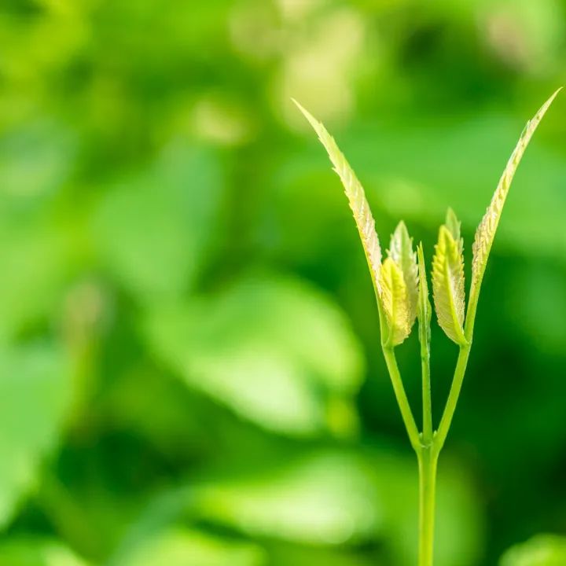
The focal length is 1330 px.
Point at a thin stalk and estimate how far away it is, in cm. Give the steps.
Pixel: (426, 387)
Endpoints: (423, 324), (428, 446)
Size in pixels = sqrt((428 - 423)^2 + (446 - 324)^2) = 122 px
Real size ≈ 1.4 cm
Distance = focal length * real size / size in pixels = 1330 * 1.4 / 122 = 15.3 cm
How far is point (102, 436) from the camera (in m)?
0.32
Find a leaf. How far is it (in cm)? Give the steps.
Pixel: (264, 352)
Endpoints: (148, 318), (361, 381)
Size in pixels = sqrt((361 - 148)^2 + (381 - 318)^2) = 222 px
Real size ≈ 4.5 cm
Distance = focal length * real size / size in pixels = 1330 * 4.5 / 222 = 27.0 cm
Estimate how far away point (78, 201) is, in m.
0.33
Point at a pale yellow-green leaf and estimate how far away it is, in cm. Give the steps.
Pixel: (499, 200)
Endpoints: (472, 294), (559, 88)
Size in pixels = sqrt((559 - 472)^2 + (294 - 88)^2) = 224 px
Real size ≈ 2.5 cm
Distance = focal length * real size / size in pixels = 1330 * 2.5 / 224 = 14.8 cm
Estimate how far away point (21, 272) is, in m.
0.29
